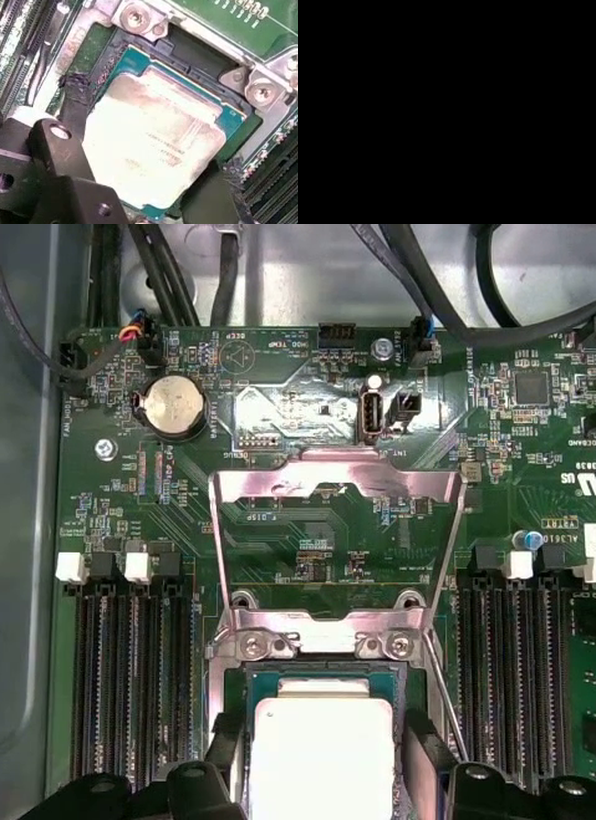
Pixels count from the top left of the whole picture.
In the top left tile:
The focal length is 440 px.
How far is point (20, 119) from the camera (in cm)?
11.9
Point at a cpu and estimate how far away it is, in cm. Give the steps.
Pixel: (152, 133)
Edge pixels: (97, 100), (204, 167)
Size in the image = sqrt((204 - 97)^2 + (167 - 100)^2) = 126 px
Actual size ≈ 4.3 cm
Depth = focal length * actual size / size in the image = 440 * 4.3 / 126 = 15.0 cm
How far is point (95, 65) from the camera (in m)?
0.14
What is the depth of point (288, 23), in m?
0.13
